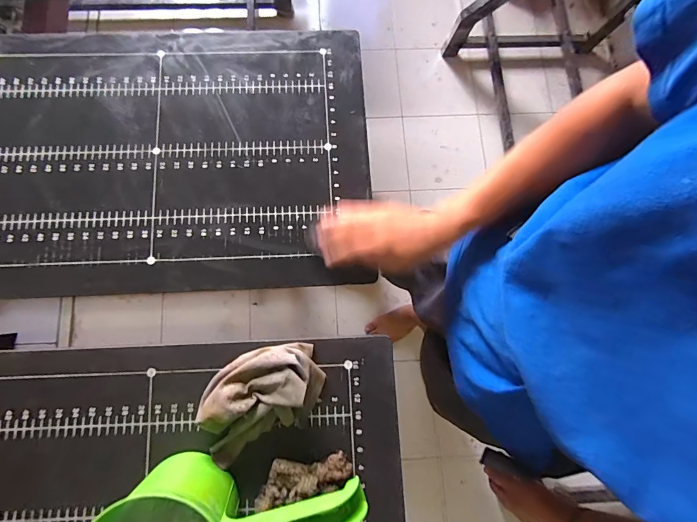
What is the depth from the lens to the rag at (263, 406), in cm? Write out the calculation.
Edges: (195, 422), (314, 346)
Real span across the view: about 16.6 cm
Apparent span = sqrt((314 - 195)^2 + (422 - 346)^2) = 141 px
Focal length: about 380 px
Depth = focal length * real span / apparent span = 380 * 16.6 / 141 = 44.7 cm
